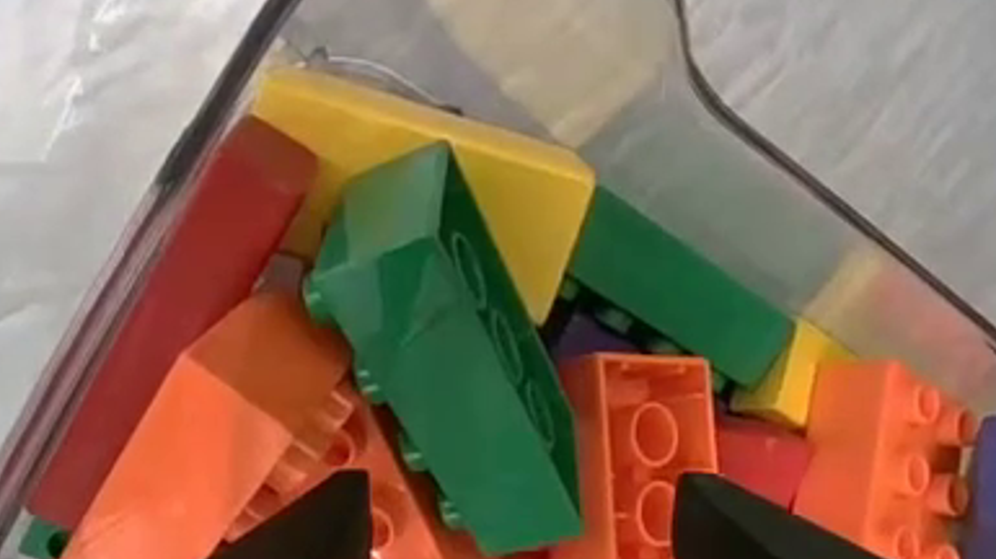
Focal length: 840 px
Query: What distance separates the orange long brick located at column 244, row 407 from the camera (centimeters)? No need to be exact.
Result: Approximately 12 cm.
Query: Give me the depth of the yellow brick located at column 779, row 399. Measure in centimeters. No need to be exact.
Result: Looks like 19 cm.
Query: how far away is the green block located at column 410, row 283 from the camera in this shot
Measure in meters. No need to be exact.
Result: Roughly 0.12 m from the viewpoint.
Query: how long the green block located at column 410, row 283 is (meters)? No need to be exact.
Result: It measures roughly 0.07 m.
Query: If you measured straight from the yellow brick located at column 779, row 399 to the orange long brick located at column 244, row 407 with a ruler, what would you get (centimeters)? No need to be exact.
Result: Straight line: 13 cm.
